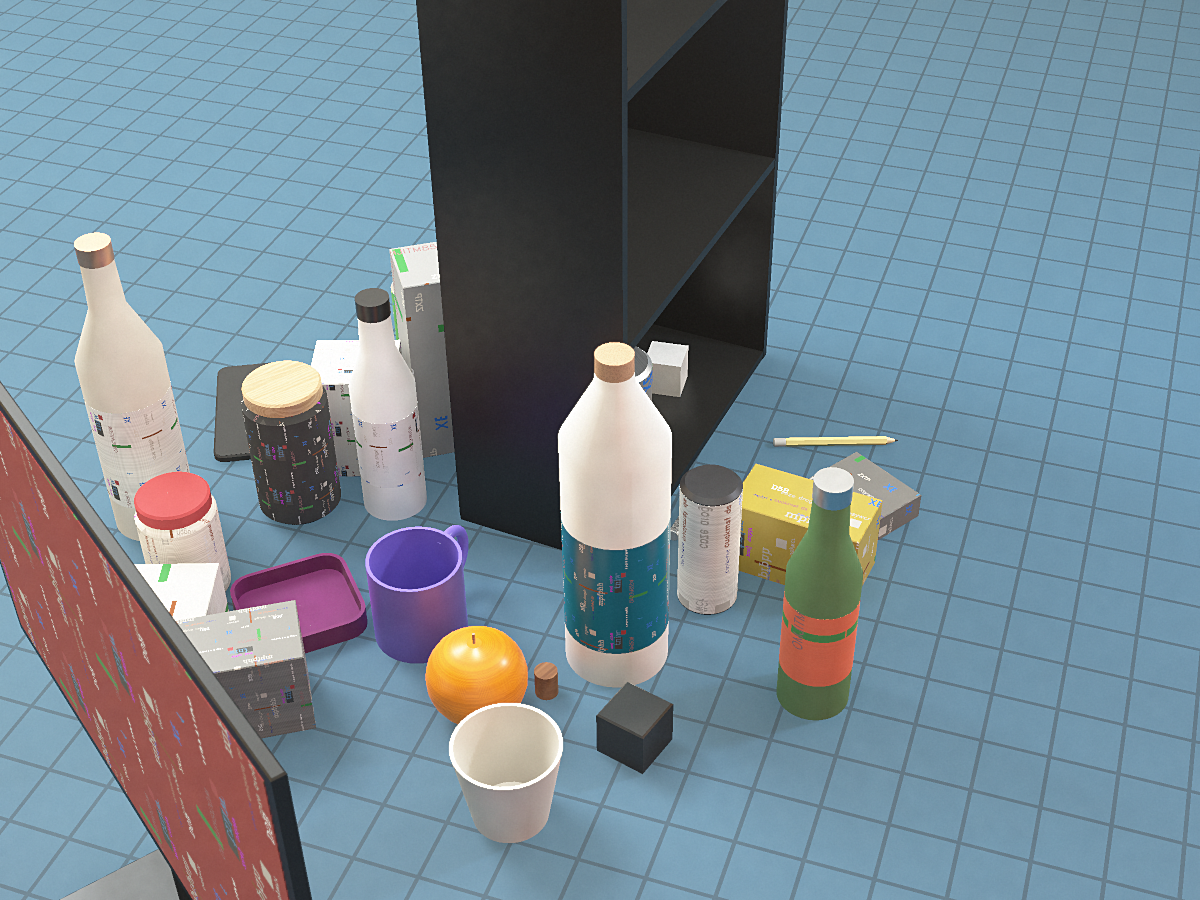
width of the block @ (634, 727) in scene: 0.06 m
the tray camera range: 1.46 m
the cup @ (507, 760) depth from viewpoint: 1.28 m
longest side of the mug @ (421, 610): 0.12 m
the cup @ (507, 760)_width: 0.08 m
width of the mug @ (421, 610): 0.08 m
